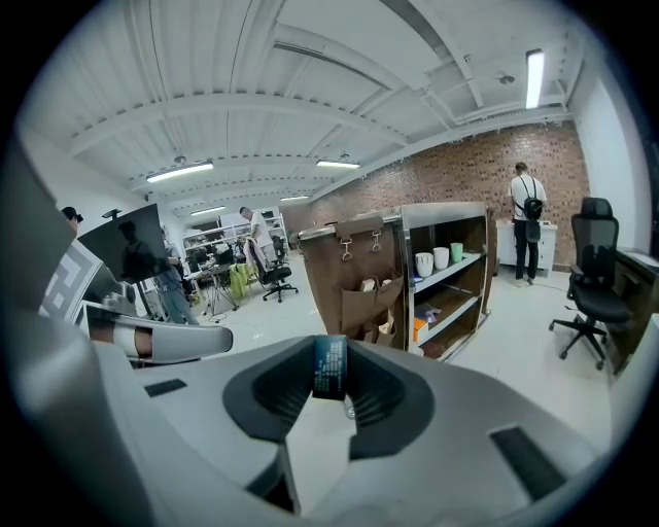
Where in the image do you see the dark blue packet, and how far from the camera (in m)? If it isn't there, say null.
(331, 367), 0.09 m
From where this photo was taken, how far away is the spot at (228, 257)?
3.48 m.
